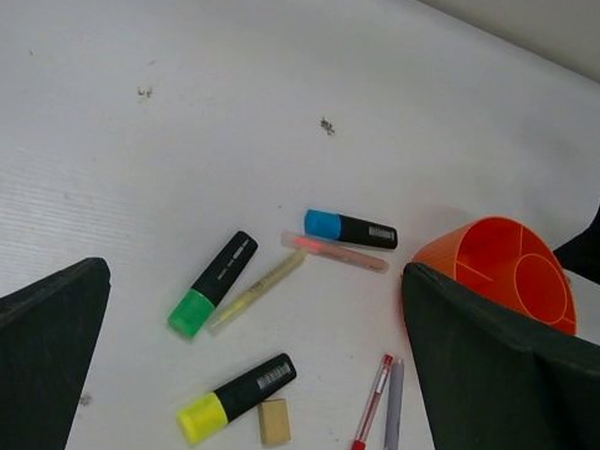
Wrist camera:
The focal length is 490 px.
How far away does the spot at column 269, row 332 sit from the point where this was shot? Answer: 428 mm
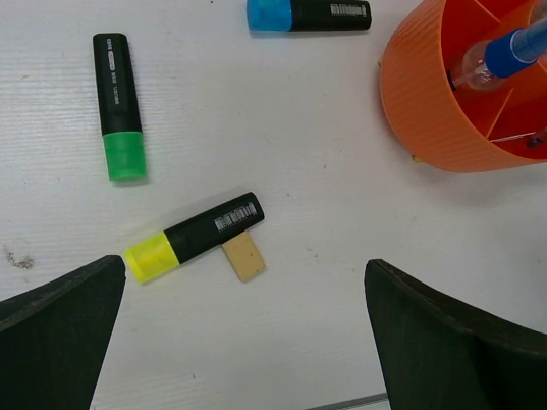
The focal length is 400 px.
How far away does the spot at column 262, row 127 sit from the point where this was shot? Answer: 317 mm
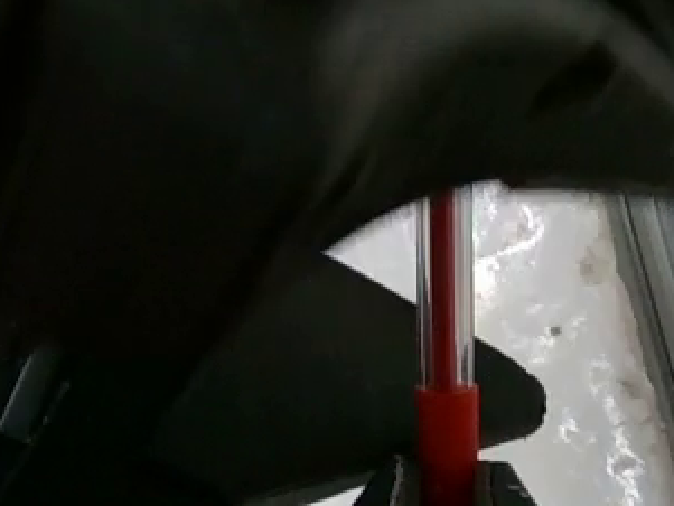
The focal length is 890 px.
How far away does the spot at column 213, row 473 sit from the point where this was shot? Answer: 129 mm
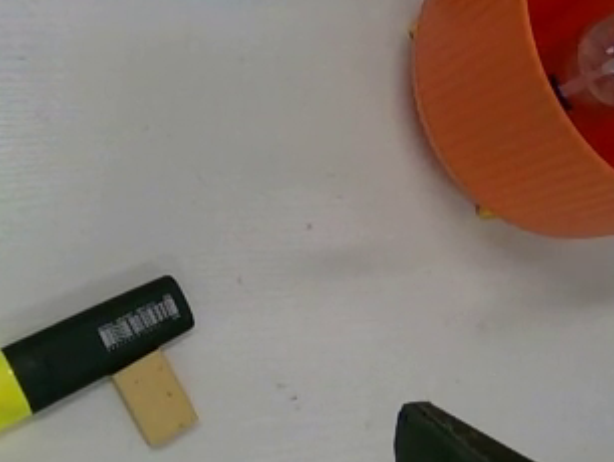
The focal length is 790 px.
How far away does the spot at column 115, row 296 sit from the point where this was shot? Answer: 299 mm
